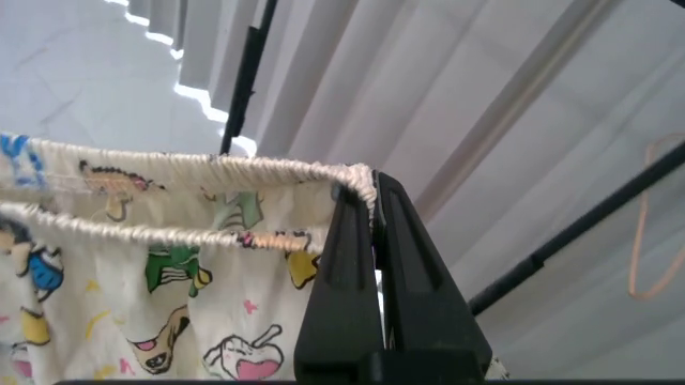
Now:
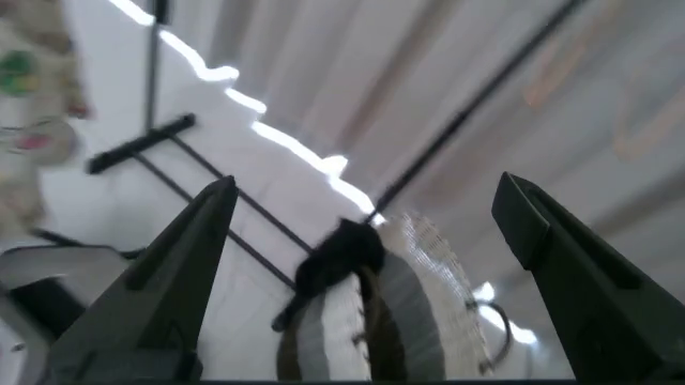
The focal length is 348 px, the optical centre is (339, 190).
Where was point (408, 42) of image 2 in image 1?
[465, 153]
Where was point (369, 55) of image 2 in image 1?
[424, 162]
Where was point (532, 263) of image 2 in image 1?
on the gripper
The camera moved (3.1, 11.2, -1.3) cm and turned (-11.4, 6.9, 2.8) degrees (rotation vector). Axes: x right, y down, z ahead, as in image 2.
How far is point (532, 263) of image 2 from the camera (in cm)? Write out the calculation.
Match in image 1: it moves with the camera, so can't triangulate
Depth ~ 15.9 cm
